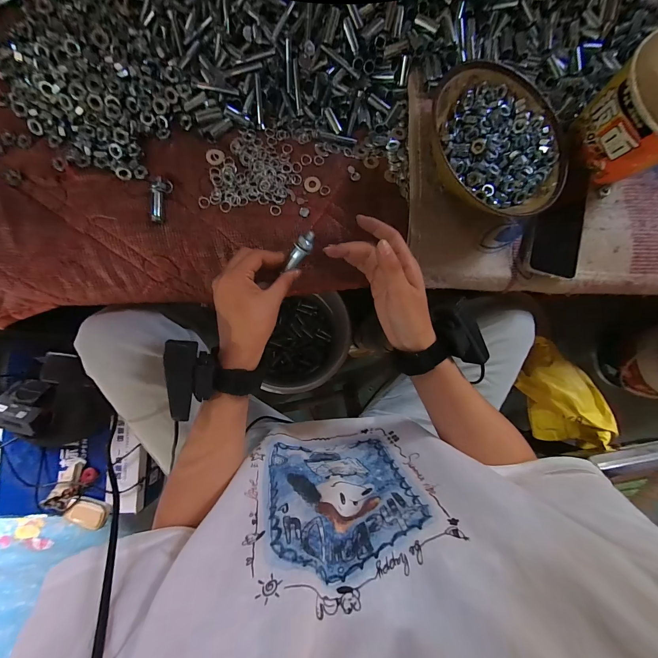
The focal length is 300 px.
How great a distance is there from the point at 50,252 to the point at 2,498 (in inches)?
19.41

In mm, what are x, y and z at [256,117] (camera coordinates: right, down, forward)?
(-95, -278, 399)

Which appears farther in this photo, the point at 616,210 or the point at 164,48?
the point at 616,210

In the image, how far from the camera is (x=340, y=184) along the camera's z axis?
405 millimetres

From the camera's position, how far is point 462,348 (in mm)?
306

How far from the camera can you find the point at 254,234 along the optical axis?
38.7 cm

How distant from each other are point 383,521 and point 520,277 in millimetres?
364

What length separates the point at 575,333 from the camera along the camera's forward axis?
966 mm

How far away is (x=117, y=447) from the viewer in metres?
0.543

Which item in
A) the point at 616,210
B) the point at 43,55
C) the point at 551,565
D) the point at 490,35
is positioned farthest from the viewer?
the point at 616,210

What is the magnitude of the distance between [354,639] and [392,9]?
61.6 cm

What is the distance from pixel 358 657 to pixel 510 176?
1.566 ft

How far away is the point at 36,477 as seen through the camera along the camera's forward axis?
0.534 meters

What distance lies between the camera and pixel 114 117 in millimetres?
359

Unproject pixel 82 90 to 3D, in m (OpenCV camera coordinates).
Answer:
(-0.283, -0.273, 0.348)

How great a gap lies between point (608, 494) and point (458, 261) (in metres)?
0.281

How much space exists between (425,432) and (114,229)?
0.442m

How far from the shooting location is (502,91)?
38.4 cm

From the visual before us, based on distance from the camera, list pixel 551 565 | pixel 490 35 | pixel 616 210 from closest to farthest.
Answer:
pixel 551 565 < pixel 490 35 < pixel 616 210

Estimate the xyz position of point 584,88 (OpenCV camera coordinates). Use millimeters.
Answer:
(367, -346, 437)

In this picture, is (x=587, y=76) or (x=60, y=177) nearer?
(x=60, y=177)

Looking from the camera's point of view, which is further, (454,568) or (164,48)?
(164,48)

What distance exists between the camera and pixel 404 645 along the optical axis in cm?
16.3
